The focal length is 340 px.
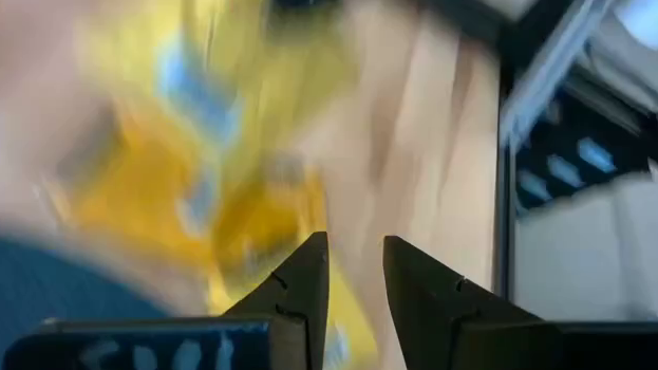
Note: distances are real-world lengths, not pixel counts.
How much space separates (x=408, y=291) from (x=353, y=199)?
13.0 cm

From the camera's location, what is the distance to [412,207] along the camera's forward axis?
228 mm

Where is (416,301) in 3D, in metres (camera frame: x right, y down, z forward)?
(0.020, 0.026, 0.077)

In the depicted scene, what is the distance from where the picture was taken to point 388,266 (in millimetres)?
98

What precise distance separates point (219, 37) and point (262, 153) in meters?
0.088

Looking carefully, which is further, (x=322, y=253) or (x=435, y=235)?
(x=435, y=235)

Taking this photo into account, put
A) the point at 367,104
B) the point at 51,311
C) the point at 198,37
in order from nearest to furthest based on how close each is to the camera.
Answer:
the point at 51,311, the point at 198,37, the point at 367,104

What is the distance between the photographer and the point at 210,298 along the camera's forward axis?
0.505 ft

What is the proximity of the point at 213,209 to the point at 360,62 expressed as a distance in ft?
0.550

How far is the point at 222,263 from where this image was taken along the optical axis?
0.159 meters

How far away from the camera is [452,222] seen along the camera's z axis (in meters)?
0.237

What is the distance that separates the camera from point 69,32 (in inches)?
7.15

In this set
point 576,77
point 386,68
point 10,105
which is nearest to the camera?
point 10,105

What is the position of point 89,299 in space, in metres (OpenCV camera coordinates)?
(-0.097, 0.046, 0.136)

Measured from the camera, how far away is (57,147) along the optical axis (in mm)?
156

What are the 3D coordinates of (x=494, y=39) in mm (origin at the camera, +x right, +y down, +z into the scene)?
(171, -150, 353)

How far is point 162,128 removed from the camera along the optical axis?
0.573 ft

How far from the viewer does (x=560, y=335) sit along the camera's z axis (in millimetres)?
37

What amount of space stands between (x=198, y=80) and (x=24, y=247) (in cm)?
11.8

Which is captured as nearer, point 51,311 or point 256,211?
point 51,311

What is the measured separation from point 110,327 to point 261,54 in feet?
0.726

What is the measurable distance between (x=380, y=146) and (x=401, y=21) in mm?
149

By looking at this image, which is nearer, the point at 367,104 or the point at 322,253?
the point at 322,253
